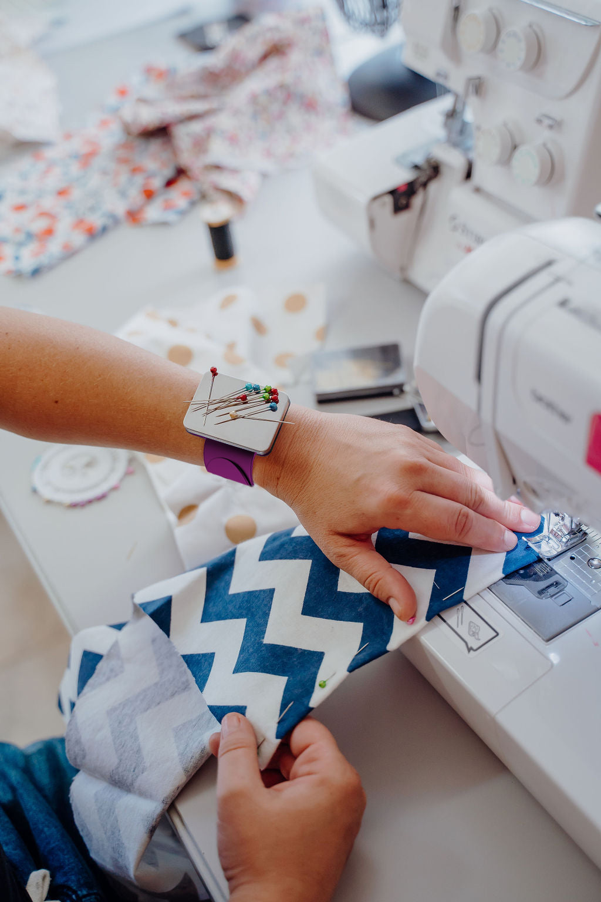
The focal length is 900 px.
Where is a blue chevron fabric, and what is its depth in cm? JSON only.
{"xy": [240, 656], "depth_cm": 55.1}
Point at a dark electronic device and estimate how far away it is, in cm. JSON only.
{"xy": [212, 33], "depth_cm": 119.0}
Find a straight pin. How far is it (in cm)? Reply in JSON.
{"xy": [210, 391], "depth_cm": 58.8}
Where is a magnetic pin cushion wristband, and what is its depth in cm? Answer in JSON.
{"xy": [235, 423], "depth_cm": 57.8}
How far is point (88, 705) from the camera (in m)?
0.572
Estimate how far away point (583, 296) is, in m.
0.444
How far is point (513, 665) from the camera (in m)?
0.518
